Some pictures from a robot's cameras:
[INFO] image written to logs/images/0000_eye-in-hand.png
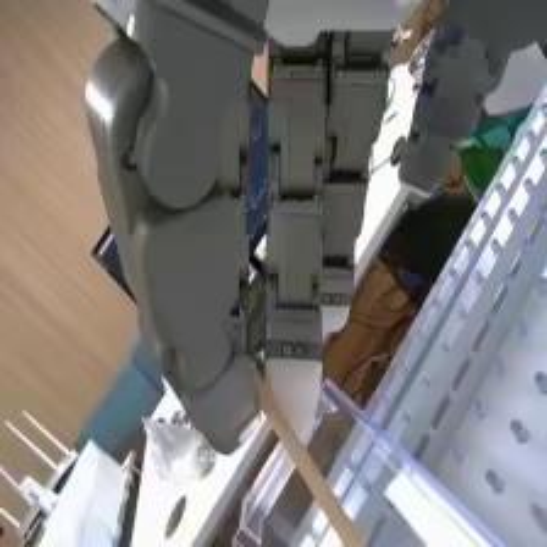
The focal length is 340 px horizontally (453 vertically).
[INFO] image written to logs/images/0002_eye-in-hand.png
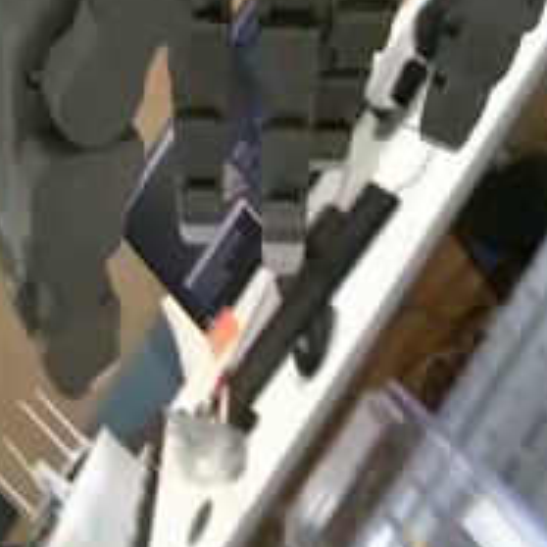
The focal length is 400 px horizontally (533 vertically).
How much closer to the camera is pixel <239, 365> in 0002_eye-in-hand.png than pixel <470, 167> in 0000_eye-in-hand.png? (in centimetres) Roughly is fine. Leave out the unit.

31

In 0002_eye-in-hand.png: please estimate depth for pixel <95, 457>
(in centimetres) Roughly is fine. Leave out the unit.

106

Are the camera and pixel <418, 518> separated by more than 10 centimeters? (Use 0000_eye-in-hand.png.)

yes

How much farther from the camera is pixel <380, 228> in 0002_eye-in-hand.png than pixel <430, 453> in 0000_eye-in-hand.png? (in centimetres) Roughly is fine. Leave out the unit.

47

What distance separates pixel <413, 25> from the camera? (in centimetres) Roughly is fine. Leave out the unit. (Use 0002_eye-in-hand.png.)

96

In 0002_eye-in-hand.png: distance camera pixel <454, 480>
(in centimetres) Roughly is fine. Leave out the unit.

23

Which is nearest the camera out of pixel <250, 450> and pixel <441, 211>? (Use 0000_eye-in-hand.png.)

pixel <250, 450>

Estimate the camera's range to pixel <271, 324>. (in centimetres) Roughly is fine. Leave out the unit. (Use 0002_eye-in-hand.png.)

85

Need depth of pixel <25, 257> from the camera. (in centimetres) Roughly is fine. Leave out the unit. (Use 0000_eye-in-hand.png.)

227

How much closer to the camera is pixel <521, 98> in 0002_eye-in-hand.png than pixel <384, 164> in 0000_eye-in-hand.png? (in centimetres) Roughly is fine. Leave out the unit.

14

